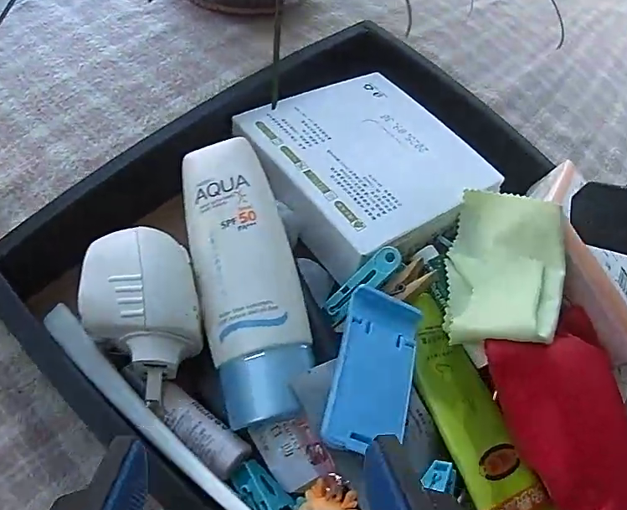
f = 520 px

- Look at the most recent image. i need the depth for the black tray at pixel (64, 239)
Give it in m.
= 0.234
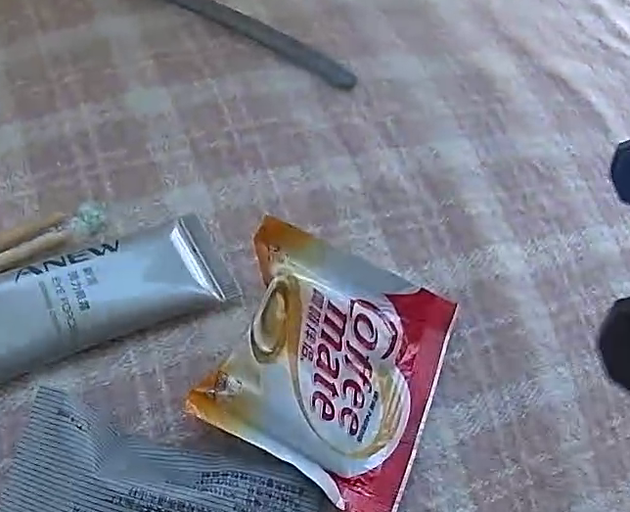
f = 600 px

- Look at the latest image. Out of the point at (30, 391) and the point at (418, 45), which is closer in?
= point at (30, 391)
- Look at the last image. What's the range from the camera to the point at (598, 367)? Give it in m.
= 0.179
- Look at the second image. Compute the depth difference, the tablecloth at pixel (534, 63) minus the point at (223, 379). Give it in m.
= 0.089
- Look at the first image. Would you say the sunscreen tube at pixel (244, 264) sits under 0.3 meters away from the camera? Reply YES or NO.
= YES
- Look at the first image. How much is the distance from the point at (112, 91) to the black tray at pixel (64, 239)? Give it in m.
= 0.139
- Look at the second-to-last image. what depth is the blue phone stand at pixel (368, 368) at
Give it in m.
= 0.222
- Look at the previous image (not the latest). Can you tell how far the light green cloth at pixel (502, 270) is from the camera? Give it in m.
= 0.258
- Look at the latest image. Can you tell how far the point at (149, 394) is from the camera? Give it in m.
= 0.147
